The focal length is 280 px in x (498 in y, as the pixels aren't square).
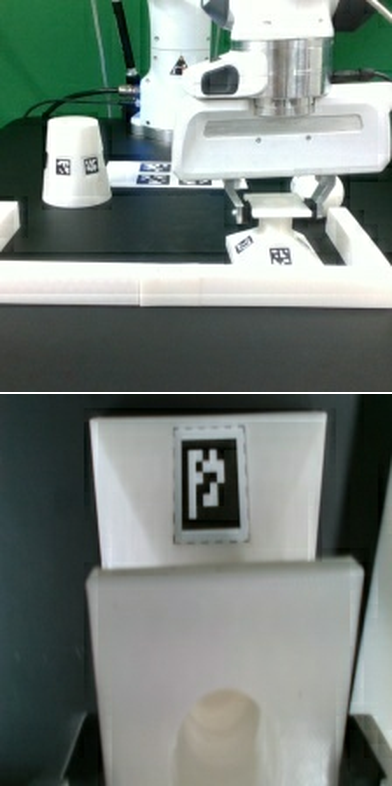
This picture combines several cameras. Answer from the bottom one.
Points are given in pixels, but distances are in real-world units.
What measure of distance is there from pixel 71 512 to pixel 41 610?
0.097ft

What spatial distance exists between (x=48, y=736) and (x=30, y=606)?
39mm

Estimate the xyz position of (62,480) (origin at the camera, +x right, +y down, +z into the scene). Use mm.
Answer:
(-55, -24, 111)

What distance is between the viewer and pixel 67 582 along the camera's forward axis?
0.395ft

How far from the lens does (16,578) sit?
119 mm

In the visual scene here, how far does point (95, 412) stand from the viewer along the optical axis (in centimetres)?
10.7

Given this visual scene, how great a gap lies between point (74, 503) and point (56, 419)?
0.019 meters

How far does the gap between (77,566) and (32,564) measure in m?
0.019

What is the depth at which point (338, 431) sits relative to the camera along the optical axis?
112 mm

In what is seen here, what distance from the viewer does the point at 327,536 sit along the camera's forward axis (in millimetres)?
121

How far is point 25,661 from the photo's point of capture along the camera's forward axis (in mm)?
127

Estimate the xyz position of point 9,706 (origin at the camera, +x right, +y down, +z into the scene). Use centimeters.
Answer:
(-9.0, 3.2, 13.2)

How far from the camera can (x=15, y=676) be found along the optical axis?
0.128m

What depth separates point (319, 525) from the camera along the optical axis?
0.392ft

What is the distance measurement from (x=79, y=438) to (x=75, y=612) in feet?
0.139

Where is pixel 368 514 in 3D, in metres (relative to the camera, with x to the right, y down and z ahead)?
(0.073, -0.018, 0.119)

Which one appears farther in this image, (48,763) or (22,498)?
(48,763)

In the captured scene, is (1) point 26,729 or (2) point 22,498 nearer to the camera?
(2) point 22,498

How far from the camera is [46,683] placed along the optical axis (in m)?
0.130

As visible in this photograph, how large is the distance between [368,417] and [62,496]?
12.5 cm

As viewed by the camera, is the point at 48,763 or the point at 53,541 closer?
the point at 53,541
